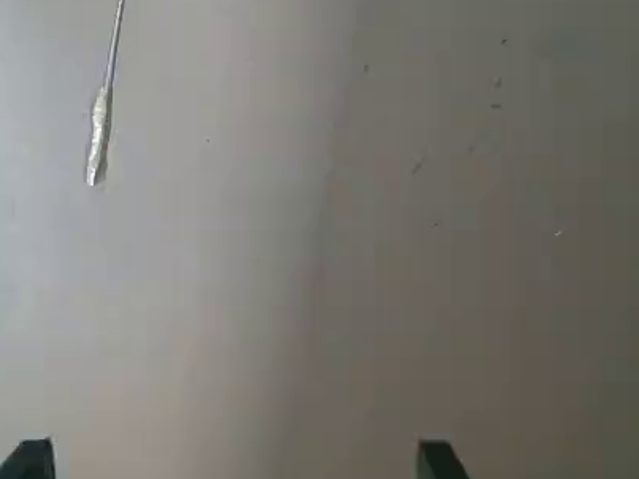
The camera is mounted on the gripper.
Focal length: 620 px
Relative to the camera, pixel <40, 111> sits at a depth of 552 mm.
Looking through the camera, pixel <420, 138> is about 564 mm away.
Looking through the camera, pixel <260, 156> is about 565 mm away.
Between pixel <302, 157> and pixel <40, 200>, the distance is 254 mm.
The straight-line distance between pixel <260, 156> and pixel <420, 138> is 147 mm.
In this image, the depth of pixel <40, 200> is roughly 571 mm.
